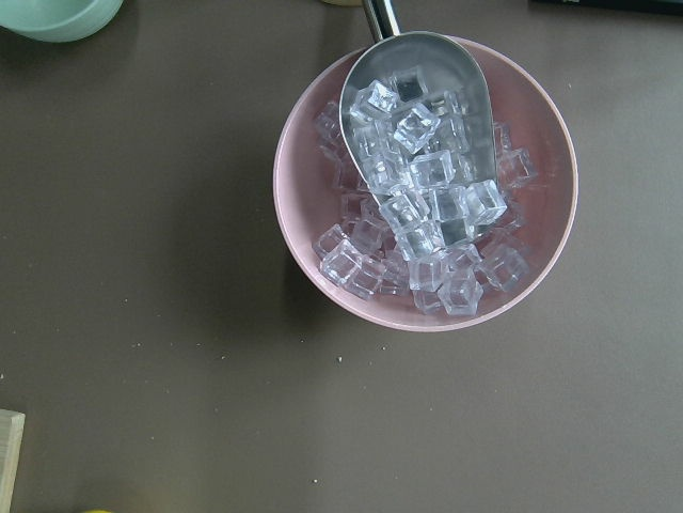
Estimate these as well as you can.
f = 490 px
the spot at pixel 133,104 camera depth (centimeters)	44
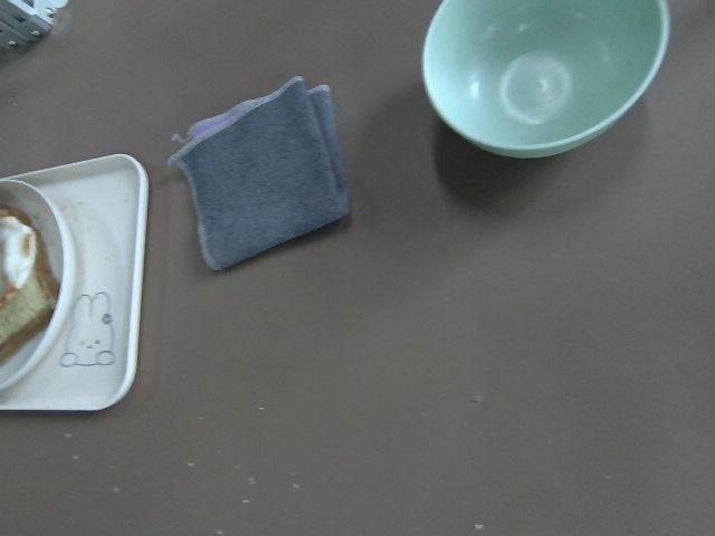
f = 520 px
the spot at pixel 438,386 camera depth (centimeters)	34
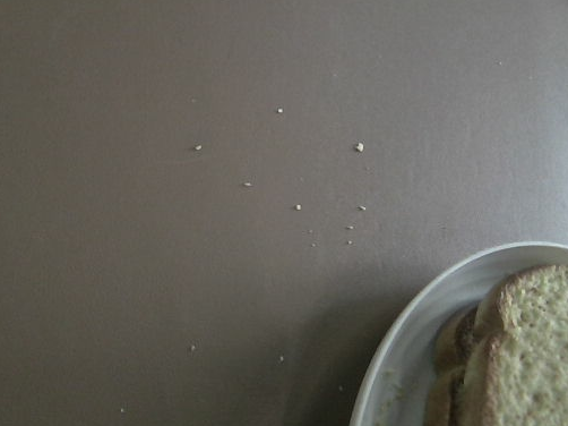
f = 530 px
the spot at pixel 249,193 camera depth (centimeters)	20
